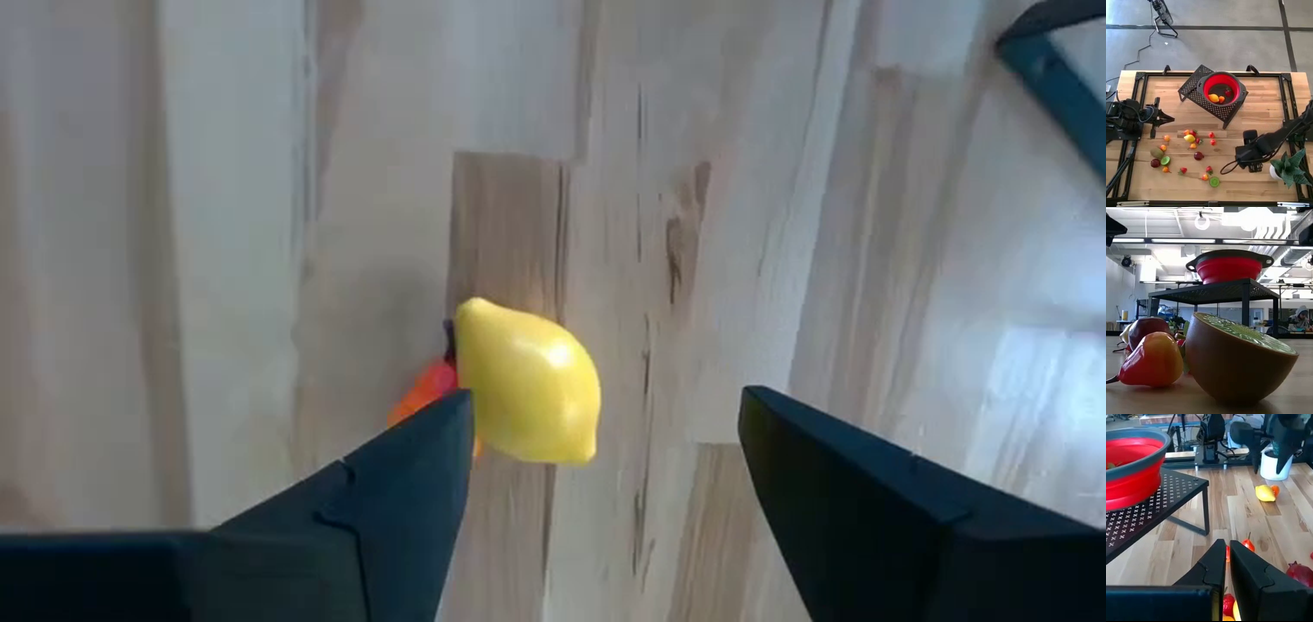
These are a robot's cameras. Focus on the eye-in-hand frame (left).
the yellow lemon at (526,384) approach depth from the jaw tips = 0.055 m
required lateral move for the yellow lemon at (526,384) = Left
